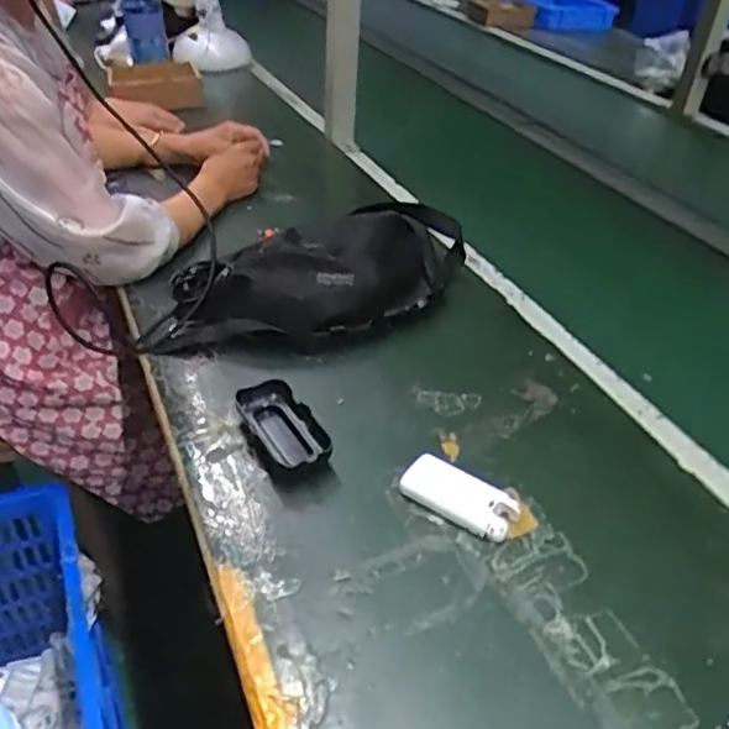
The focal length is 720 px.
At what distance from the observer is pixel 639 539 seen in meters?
0.568

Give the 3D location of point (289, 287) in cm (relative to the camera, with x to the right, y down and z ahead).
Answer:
(-7.8, -8.1, 75.5)

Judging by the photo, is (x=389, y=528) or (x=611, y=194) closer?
(x=389, y=528)

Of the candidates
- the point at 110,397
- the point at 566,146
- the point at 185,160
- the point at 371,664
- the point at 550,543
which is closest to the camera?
the point at 371,664

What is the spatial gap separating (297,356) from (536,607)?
0.335 m

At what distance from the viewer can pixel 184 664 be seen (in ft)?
4.139

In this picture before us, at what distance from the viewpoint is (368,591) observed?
1.730ft

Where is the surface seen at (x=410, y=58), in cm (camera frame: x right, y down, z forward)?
(9.5, -62.8, 148.7)

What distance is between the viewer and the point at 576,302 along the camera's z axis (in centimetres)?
128.0

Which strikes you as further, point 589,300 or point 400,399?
point 589,300

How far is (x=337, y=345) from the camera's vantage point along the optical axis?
72.2 cm

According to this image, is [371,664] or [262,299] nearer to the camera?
[371,664]

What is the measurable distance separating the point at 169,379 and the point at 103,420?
243 mm

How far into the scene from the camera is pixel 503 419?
67.4 centimetres

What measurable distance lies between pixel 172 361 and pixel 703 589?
0.505 metres

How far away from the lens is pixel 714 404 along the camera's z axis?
103.4 cm

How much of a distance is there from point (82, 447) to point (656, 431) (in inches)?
26.97

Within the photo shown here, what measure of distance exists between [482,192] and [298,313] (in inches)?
33.06

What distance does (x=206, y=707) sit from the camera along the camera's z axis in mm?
1232

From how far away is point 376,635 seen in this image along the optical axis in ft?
1.648

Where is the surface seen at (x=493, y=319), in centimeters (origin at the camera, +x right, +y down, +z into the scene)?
(14.2, -5.0, 79.6)

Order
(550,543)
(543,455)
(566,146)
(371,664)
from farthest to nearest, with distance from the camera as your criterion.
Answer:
(566,146) → (543,455) → (550,543) → (371,664)

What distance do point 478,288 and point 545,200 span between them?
1.797 ft
